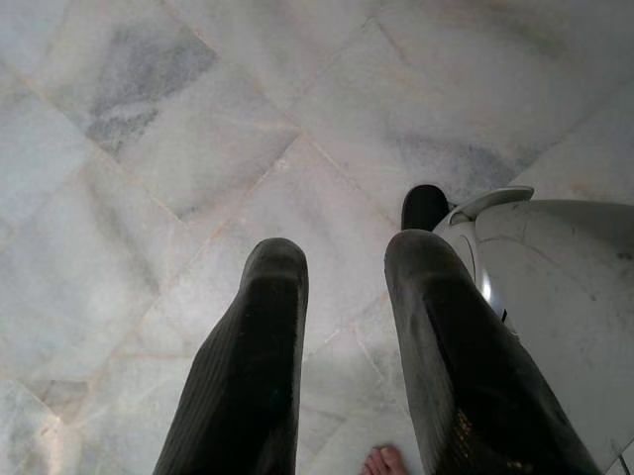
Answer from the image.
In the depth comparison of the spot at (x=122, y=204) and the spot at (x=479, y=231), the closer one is the spot at (x=479, y=231).
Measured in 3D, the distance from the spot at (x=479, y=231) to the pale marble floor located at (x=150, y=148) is 566 mm.
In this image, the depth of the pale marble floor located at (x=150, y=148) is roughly 667 mm.
